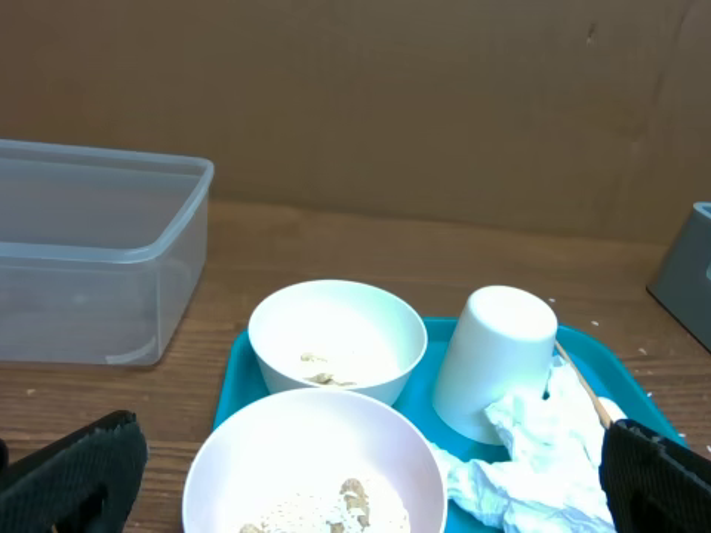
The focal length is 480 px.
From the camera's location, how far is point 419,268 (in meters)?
0.51

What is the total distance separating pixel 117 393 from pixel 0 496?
0.940ft

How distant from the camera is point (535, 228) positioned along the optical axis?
2.075 ft

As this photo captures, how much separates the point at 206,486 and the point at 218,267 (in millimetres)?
278

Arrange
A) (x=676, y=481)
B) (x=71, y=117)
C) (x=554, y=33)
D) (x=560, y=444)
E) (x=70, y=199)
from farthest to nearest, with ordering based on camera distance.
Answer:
(x=71, y=117)
(x=554, y=33)
(x=70, y=199)
(x=560, y=444)
(x=676, y=481)

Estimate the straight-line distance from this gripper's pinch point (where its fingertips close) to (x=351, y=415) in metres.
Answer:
0.17

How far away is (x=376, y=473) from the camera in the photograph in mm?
247

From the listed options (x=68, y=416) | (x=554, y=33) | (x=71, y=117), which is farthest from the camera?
(x=71, y=117)

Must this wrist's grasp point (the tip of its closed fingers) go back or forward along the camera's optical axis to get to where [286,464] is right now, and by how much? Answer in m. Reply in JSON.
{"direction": "forward", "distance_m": 0.148}

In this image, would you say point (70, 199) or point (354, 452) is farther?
point (70, 199)

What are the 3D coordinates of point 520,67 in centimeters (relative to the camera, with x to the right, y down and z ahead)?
(18.7, -22.5, 53.4)

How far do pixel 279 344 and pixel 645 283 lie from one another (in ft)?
1.42

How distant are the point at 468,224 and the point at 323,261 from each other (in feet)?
0.74

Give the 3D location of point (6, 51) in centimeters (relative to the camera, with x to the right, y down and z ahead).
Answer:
(-38.1, -23.6, 53.7)

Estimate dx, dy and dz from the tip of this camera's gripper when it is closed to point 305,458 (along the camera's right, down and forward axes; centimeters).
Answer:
(-2.8, 6.4, 15.1)

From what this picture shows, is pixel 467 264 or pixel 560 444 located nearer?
pixel 560 444

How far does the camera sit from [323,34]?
0.52 m

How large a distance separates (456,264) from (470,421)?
0.25 meters

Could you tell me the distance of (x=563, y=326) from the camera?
39.9cm

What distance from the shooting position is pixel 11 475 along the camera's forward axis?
0.07m

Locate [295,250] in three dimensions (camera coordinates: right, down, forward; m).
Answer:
(-0.063, -0.017, 0.514)

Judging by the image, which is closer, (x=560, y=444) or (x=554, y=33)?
(x=560, y=444)

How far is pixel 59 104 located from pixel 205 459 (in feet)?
1.68

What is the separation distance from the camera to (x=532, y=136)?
0.57 metres

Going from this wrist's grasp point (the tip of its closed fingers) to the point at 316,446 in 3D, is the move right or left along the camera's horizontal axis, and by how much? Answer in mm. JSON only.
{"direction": "left", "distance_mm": 23}

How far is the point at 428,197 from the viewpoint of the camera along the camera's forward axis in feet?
2.01

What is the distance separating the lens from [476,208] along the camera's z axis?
0.62 m
